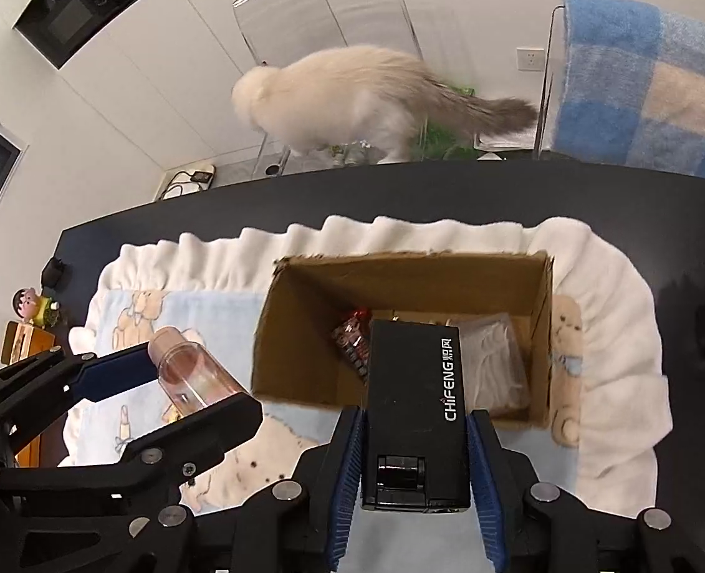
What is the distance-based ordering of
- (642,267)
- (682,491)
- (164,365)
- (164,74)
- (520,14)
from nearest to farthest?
(164,365), (682,491), (642,267), (520,14), (164,74)

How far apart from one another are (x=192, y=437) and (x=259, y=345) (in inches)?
5.64

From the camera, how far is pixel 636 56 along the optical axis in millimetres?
316

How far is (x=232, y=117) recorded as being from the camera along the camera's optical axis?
1349mm

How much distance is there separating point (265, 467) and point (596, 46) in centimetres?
61.1

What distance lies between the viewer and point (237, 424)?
0.113 metres

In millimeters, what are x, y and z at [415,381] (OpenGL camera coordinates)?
(19, -29, -112)

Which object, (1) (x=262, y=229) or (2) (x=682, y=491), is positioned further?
(1) (x=262, y=229)

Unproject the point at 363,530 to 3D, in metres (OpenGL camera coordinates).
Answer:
(0.003, -0.208, -0.283)

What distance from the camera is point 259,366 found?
23.9 cm

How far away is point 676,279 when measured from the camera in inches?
10.34

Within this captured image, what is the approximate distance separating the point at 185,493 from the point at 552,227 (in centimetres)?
47.3

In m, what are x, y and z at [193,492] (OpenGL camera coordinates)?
(-0.187, -0.222, -0.359)

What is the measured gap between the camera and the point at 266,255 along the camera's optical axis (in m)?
0.433

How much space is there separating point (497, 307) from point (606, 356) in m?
0.105

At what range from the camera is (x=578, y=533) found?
52 millimetres

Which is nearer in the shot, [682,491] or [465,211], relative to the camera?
[682,491]

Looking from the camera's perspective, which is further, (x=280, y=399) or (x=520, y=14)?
(x=520, y=14)

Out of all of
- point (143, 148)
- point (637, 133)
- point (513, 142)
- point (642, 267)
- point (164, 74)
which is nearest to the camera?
point (642, 267)

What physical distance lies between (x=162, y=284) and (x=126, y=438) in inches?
8.45

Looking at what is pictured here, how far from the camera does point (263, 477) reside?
33.5cm

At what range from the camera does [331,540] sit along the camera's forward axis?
65 mm

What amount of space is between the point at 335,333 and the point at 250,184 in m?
0.280
